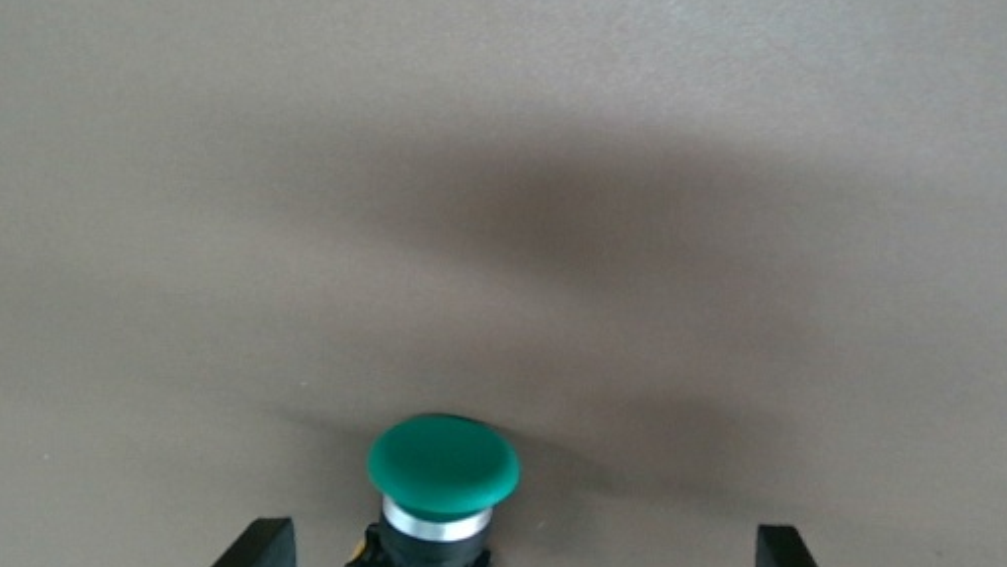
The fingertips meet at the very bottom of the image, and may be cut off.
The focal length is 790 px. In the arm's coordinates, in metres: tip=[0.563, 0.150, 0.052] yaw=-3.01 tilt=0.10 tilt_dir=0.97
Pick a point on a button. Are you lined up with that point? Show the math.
Button: pixel (438, 499)
Where the gripper would land: (557, 432)
Offset right in the picture: about -0.026 m
Offset up in the picture: about -0.004 m
Picture right, in the arm's axes = (cos(yaw), sin(yaw)) = (cos(-3.01), sin(-3.01)) = (-0.991, -0.131)
Picture up, in the arm's axes = (-sin(yaw), cos(yaw)) = (0.131, -0.991)
Move = offset right * picture right + offset up * picture up = -0.026 * (-0.991, -0.131) + (-0.004) * (0.131, -0.991) = (0.025, 0.007) m
Target = tip + move = (0.563, 0.150) + (0.025, 0.007) = (0.588, 0.157) m
Length of the move = sqrt(0.025^2 + 0.007^2) = 0.026 m
Lined up (within 0.02 m)? 0.026 >= 0.02, so no
